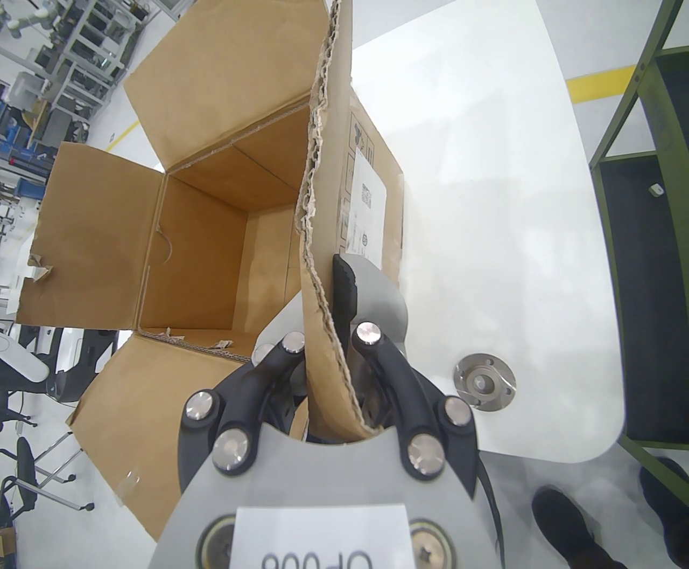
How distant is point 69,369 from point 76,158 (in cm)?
214.6

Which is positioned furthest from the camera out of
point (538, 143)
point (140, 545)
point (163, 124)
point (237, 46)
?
point (140, 545)

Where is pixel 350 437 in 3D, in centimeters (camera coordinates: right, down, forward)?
(0.5, 4.9, 7.5)

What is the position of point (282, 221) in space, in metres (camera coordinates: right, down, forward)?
(-0.088, -0.092, 0.449)

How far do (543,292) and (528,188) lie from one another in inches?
4.46

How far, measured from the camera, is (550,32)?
80.9 centimetres

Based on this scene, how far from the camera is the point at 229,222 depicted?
46.7 centimetres

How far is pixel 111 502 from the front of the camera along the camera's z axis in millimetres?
1611

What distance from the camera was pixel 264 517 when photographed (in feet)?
0.148

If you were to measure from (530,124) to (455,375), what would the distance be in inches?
11.59

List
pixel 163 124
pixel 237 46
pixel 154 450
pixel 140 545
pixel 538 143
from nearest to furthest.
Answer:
pixel 154 450, pixel 237 46, pixel 538 143, pixel 163 124, pixel 140 545

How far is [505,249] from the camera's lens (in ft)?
0.884

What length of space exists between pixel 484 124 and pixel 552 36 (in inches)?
40.92

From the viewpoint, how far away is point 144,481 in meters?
0.187

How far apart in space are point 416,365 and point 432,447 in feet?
0.858

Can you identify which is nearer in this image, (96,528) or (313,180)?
(313,180)

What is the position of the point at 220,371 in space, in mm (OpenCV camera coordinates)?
(-96, 82, 218)

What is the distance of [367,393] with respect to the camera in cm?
8.8

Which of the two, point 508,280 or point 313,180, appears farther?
point 508,280

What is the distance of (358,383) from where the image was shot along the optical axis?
9.3cm

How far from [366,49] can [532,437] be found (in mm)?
583

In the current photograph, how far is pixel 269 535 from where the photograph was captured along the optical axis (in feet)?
0.140

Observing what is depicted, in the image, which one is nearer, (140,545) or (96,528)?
(140,545)
